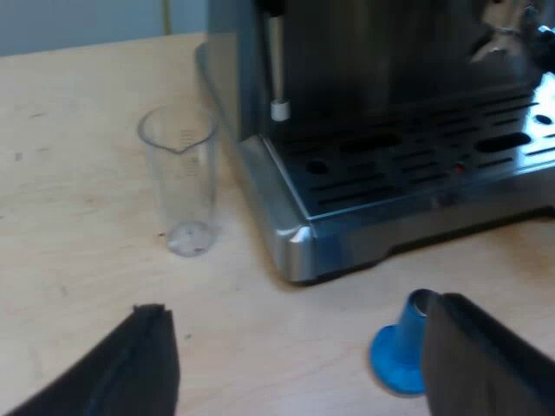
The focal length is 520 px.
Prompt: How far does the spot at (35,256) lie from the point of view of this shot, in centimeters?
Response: 42.5 cm from the camera.

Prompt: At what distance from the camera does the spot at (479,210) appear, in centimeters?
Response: About 42.5 cm from the camera.

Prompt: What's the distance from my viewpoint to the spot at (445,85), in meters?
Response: Estimated at 0.494 m.

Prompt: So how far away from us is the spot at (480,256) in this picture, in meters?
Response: The camera is 0.441 m from the spot at (480,256).

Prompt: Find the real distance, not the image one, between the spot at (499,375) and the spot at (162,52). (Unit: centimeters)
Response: Looks like 65.9 cm.

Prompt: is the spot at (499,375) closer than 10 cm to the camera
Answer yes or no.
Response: yes

